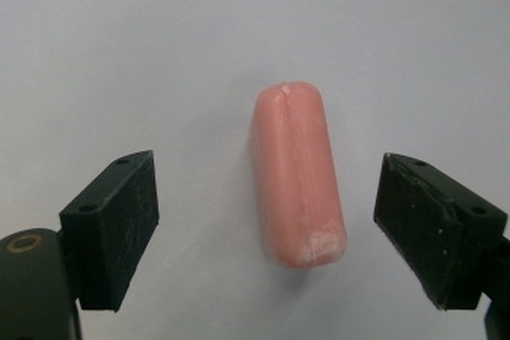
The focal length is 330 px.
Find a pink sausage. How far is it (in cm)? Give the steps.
Pixel: (296, 179)
Edges: (277, 84), (310, 266)
Apparent span = √((310 - 277)² + (266 - 84)²) = 185 px
Real span ≈ 7.6 cm
Depth = focal length × real span / apparent span = 330 × 7.6 / 185 = 13.6 cm
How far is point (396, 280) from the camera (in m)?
0.176
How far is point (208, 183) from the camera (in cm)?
18.2
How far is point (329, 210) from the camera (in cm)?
12.8
